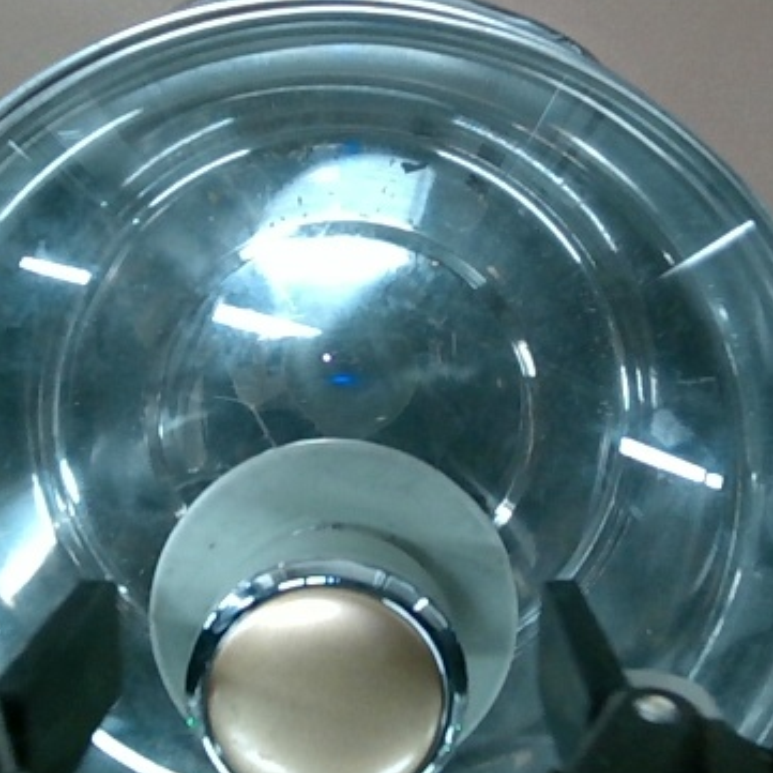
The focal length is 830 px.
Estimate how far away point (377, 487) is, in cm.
15.6
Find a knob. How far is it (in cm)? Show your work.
Location: (328, 690)
Opposite edges: (198, 688), (448, 688)
Span in pixels = 448 − 198 = 250 px
Actual span ≈ 4.0 cm
Distance from the camera = focal length × actual span ÷ span in pixels = 830 × 4.0 ÷ 250 = 13.3 cm
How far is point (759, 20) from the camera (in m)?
0.314
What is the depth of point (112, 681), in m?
0.150
